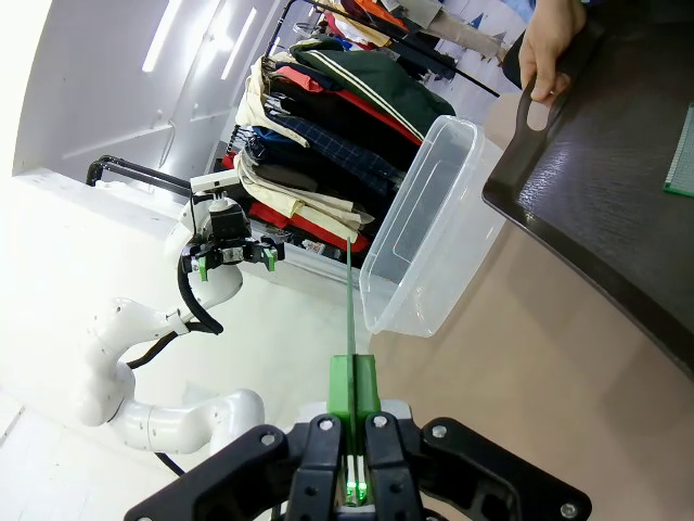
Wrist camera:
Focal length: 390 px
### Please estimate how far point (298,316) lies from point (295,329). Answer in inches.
2.9 inches

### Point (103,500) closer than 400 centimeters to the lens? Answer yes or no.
yes

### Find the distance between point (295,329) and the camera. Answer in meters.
1.888 meters

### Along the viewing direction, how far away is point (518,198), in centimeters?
39.5 centimeters

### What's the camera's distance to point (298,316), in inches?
73.5 inches

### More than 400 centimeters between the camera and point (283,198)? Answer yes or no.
no

